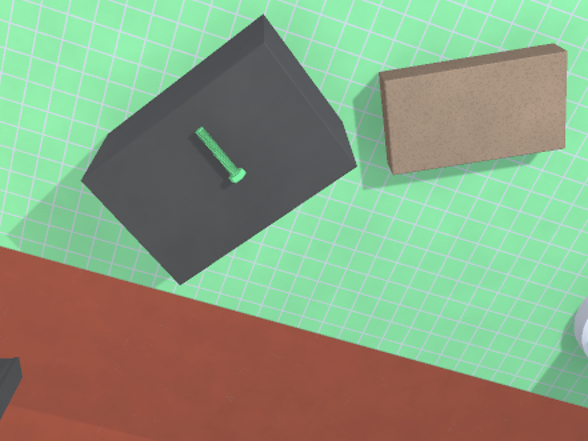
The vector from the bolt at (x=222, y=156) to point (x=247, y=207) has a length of 4.1 centimetres.
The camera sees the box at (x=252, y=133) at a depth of 42.5 centimetres.
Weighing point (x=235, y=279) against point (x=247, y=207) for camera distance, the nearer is point (x=247, y=207).
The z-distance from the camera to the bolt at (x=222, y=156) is 42.3 centimetres.
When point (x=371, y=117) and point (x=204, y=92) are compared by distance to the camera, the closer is point (x=204, y=92).
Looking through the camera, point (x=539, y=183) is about 54.7 centimetres away.
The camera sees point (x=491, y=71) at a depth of 47.9 centimetres.
